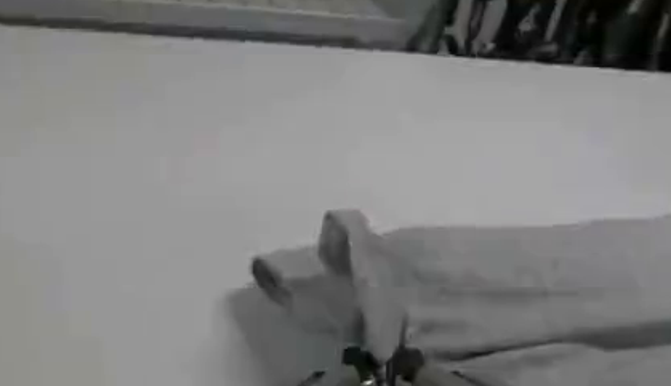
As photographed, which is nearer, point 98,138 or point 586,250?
point 586,250

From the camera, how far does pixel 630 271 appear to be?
30.1 cm

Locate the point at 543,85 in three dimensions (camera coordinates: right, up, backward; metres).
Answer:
(0.252, 0.129, -0.643)

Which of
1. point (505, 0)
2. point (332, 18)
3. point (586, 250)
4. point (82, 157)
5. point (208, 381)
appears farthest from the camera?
point (505, 0)

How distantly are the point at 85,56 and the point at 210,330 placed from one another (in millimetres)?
369

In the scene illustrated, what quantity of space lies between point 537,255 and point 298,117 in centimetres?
24.1

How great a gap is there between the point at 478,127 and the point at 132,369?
381mm

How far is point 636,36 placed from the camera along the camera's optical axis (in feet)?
4.732

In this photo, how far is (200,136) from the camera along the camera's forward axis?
0.409 metres

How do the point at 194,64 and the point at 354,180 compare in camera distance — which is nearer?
the point at 354,180

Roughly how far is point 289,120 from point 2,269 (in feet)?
0.813

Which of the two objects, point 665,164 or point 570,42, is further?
point 570,42

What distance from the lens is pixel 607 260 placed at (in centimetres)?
30.6

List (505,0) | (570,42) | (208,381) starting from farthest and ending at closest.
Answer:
(570,42) → (505,0) → (208,381)

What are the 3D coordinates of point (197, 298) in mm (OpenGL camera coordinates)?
(-69, -53, -264)

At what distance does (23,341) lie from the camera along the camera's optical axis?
22.7 cm

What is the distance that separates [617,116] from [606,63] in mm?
1101

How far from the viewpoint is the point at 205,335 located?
0.244m

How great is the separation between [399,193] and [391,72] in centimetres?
25.8

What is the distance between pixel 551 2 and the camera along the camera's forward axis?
124.4cm

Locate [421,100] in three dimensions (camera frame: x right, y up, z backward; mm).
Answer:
(88, 93, -541)

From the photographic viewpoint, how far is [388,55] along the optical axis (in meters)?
0.644

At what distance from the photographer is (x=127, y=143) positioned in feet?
1.260
